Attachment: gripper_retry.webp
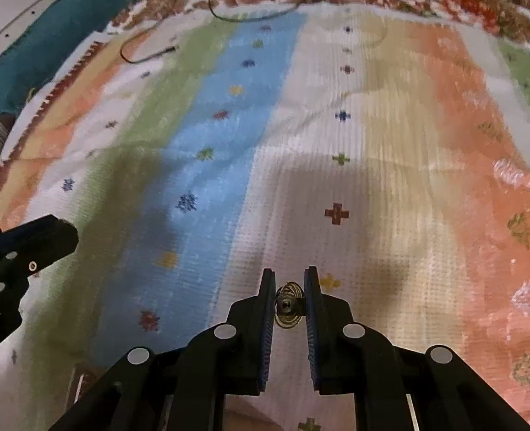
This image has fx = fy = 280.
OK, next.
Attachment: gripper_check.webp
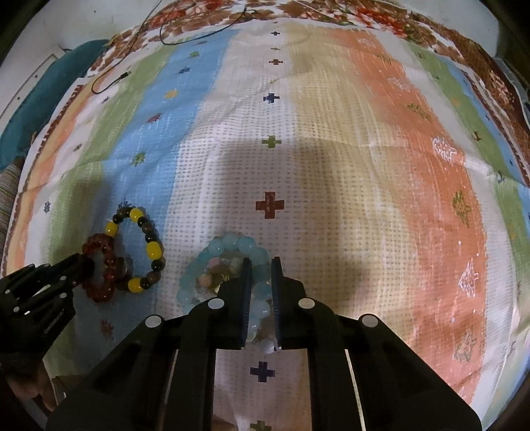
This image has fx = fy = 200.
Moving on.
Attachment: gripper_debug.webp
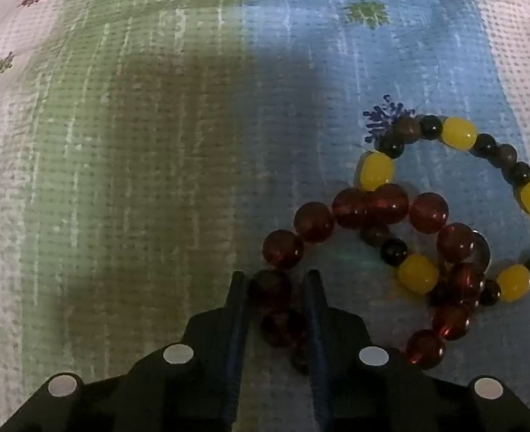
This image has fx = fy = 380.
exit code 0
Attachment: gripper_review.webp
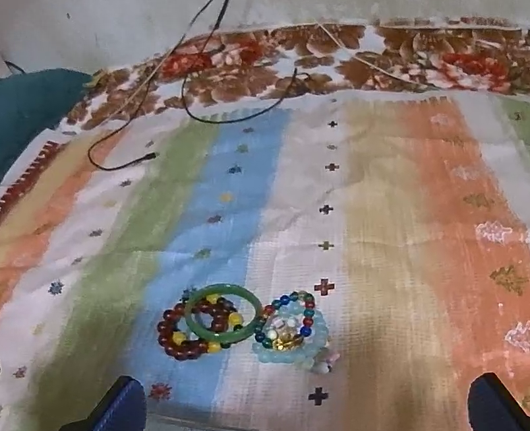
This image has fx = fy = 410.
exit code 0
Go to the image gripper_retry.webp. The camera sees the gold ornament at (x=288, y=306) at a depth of 11.5 cm.
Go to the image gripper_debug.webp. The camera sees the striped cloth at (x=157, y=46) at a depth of 14.6 cm.
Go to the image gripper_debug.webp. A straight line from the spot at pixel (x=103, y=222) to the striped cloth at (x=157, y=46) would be 7.8 cm long.
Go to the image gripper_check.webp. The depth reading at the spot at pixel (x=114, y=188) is 17.0 cm.
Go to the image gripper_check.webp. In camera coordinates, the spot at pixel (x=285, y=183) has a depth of 14.7 cm.
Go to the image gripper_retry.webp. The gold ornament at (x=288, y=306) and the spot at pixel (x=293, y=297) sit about 0.4 cm from each other.
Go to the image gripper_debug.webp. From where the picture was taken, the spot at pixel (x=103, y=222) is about 12.5 cm away.
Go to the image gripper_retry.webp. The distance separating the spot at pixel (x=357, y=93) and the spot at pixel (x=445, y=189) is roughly 14.9 cm.
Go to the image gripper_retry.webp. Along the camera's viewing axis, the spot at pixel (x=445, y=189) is 22.0 cm out.
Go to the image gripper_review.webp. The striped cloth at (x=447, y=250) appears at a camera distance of 38.6 cm.
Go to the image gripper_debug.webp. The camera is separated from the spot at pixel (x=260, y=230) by 12.5 cm.
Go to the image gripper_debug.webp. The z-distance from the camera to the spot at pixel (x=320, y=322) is 9.1 cm.
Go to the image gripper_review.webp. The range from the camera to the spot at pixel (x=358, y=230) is 43.3 cm.
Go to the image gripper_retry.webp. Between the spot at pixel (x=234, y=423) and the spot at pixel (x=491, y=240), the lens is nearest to the spot at pixel (x=234, y=423).
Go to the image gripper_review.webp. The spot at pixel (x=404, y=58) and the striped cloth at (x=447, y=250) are 56.1 cm apart.
